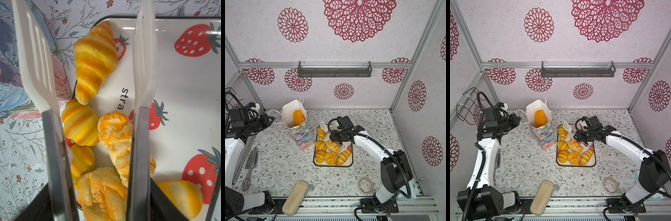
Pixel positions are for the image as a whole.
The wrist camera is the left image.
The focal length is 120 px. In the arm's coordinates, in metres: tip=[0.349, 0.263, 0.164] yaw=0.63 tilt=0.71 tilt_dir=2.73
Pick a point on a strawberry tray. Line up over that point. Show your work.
Strawberry tray: at (213, 95)
Going straight down, the gripper lands at: (126, 151)
Gap right in the picture: about 0.125 m
Gap up in the picture: about 0.077 m
Picture right, in the arm's axes = (cos(yaw), sin(yaw)) = (cos(0.63), sin(0.63)) = (0.808, 0.589)
Picture up, in the arm's axes = (-sin(yaw), cos(yaw)) = (-0.589, 0.808)
Move = gap right * picture right + gap up * picture up = 0.125 * (0.808, 0.589) + 0.077 * (-0.589, 0.808) = (0.056, 0.136) m
Target = tip + move = (0.349, 0.263) + (0.056, 0.136) = (0.405, 0.399) m
Length of the move = sqrt(0.056^2 + 0.136^2) = 0.147 m
Lined up before the move (within 0.02 m)? 0.147 >= 0.02, so no
